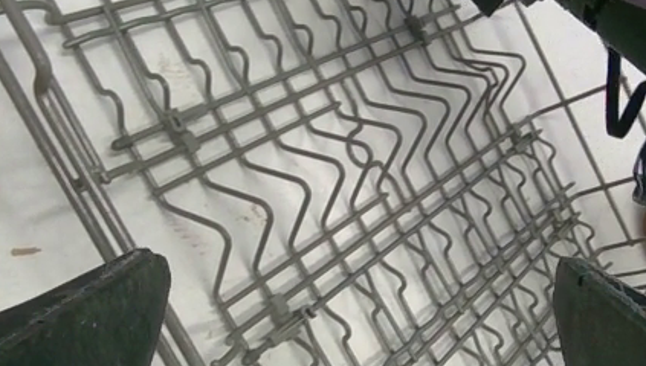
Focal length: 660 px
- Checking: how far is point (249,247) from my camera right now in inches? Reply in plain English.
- Estimated at 15.2 inches.
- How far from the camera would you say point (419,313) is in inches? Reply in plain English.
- About 17.6 inches.
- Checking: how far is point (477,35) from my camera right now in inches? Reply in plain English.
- Approximately 22.5 inches.
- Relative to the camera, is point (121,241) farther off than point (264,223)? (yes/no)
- No
